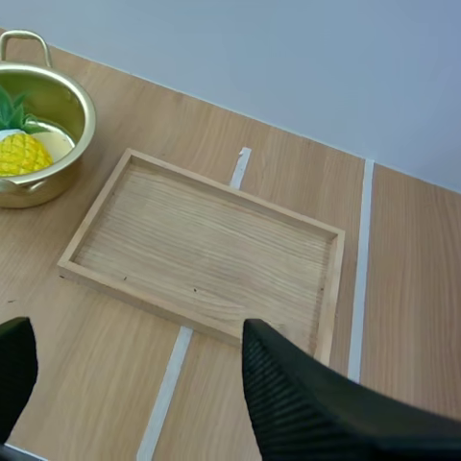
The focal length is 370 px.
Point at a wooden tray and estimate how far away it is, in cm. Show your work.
Location: (196, 252)
Opposite edges: (90, 211), (335, 305)
Size in pixels = √((335 − 90)² + (305 − 211)²) = 262 px
True size ≈ 25.8 cm
Depth = focal length × true size ÷ size in pixels = 370 × 25.8 ÷ 262 = 36.4 cm
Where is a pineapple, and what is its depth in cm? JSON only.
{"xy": [21, 154], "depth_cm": 35.4}
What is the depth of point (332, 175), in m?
0.482
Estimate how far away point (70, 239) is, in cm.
38.0
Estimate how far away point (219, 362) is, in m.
0.340
